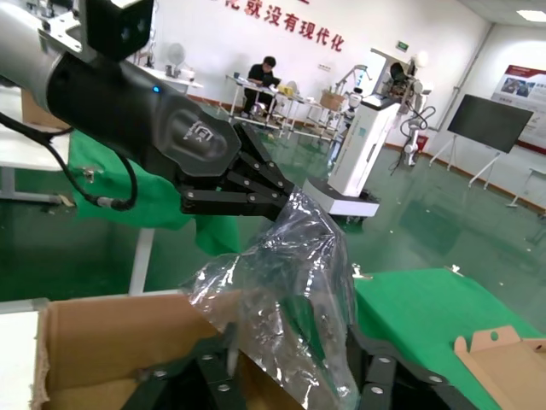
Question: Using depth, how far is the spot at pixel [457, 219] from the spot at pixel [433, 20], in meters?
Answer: That's roughly 5.106 meters.

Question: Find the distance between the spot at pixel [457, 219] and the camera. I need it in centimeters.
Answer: The depth is 465.6 centimeters.

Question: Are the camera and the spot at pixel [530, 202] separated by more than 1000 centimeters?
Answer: no

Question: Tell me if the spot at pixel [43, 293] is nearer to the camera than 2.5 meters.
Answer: yes

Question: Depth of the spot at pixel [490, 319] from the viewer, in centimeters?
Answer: Roughly 104.8 centimeters.

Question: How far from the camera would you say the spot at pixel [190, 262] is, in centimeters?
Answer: 201.9 centimeters from the camera.

